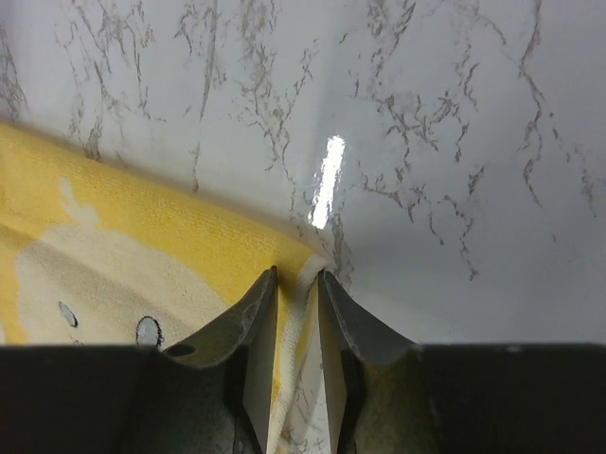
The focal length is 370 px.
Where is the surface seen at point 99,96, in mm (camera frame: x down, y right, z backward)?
(-69, -105, -191)

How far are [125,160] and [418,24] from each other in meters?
0.154

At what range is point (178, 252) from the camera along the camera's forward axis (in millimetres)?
179

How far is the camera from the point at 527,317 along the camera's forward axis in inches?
5.04

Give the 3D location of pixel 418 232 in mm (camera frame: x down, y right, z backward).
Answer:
(2, 43, -137)

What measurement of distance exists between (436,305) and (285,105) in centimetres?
9.8

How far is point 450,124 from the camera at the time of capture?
124 mm

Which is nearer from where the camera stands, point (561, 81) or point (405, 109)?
point (561, 81)

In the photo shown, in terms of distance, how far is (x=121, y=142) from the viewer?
19.3cm

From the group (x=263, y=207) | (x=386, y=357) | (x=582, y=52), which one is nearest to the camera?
(x=386, y=357)

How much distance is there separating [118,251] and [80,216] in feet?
0.102

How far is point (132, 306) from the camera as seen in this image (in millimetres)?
206

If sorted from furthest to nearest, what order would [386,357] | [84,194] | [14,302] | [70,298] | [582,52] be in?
1. [14,302]
2. [70,298]
3. [84,194]
4. [582,52]
5. [386,357]

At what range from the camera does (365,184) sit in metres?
0.142

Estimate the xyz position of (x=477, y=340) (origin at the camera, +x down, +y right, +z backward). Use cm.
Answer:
(4.2, 6.6, -13.7)

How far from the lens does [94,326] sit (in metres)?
0.226

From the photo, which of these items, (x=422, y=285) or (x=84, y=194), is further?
(x=84, y=194)

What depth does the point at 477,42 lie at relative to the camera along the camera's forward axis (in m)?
0.114

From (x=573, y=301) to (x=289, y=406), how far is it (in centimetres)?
13.2

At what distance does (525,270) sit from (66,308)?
254mm

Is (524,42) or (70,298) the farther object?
(70,298)

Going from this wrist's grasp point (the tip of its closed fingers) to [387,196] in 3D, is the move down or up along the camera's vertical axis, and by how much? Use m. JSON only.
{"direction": "up", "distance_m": 0.033}

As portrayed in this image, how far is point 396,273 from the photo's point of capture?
14.5 centimetres

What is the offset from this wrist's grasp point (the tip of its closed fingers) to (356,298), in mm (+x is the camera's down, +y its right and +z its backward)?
(9, 25, -6)

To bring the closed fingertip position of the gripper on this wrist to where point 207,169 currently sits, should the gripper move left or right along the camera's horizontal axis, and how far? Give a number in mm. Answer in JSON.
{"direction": "left", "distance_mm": 42}

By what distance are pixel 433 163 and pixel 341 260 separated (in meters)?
0.053

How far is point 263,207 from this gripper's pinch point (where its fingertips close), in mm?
37
